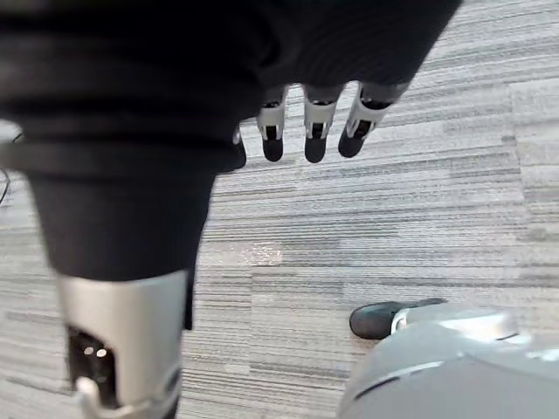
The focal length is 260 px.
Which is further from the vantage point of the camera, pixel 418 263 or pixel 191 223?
pixel 418 263

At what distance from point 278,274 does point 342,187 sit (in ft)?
0.773

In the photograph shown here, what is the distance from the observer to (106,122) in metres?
0.050

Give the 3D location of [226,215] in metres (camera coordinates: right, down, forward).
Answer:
(-0.112, -0.010, 0.639)

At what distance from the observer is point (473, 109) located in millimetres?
533

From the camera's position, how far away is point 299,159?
61.0cm

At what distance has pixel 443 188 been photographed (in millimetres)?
520

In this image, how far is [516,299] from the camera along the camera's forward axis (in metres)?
0.452

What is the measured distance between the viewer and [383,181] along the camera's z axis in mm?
547

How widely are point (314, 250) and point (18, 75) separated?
53.7 centimetres

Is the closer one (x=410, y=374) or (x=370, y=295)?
(x=410, y=374)

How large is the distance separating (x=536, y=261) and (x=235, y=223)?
58.4 cm

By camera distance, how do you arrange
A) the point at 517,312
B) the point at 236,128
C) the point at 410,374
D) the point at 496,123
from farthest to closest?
the point at 496,123 > the point at 517,312 > the point at 410,374 > the point at 236,128

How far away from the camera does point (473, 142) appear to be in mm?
522

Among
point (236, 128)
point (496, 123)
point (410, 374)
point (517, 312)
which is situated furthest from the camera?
point (496, 123)

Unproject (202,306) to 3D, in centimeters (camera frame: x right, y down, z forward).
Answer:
(-16.5, 20.5, 61.4)

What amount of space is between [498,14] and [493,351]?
0.729 meters

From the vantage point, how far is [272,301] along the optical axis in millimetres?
567

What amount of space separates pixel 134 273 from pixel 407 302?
1.757 ft

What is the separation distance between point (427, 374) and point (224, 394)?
0.505 meters

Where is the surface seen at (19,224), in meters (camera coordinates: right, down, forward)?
(-0.843, 0.019, 0.867)

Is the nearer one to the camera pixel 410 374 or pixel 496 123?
pixel 410 374

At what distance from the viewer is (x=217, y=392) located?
56.9 cm
